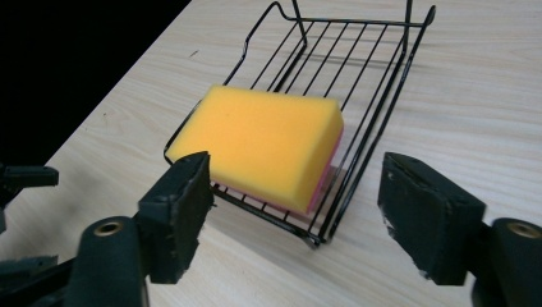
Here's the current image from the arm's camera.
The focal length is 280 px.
Q1. What's the actual width across the yellow sponge?
[A] 1.0 inches
[B] 2.8 inches
[C] 4.8 inches
[D] 1.7 inches
A1. B

Q2. Please report the distance between the lens and the yellow sponge.
[A] 7.2 inches
[B] 11.9 inches
[C] 19.7 inches
A2. A

